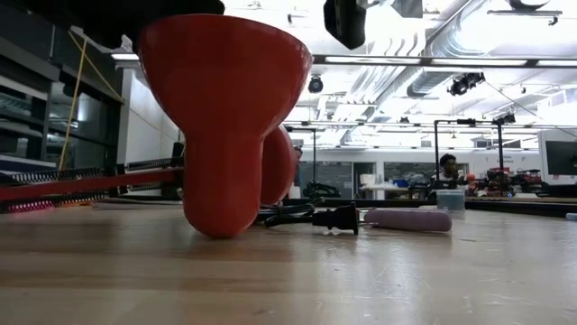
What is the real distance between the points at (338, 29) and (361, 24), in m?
0.04
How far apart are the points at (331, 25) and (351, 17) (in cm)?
5.2
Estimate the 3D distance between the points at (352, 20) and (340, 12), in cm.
2.7
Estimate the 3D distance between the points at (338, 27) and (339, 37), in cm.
1.2
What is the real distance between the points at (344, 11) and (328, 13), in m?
0.03
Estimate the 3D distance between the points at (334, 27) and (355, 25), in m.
0.04
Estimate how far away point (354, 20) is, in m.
0.27
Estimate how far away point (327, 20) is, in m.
0.32
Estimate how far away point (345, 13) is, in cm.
29.3
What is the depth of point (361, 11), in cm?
26.9
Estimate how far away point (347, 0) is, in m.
0.28
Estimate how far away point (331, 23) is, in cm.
32.2
